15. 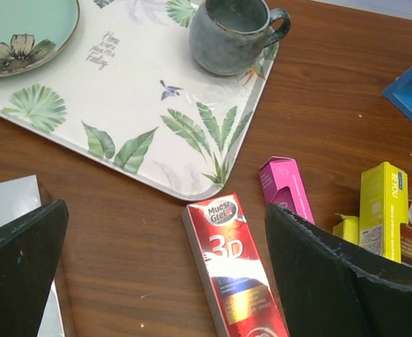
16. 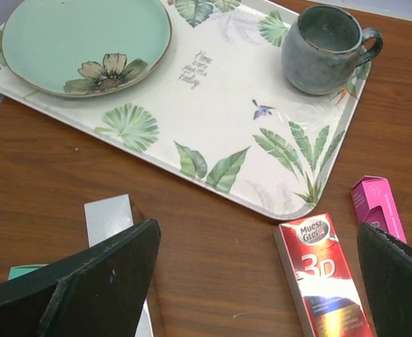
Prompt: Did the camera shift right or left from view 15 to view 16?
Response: left

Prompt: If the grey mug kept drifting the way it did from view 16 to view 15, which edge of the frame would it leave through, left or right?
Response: left

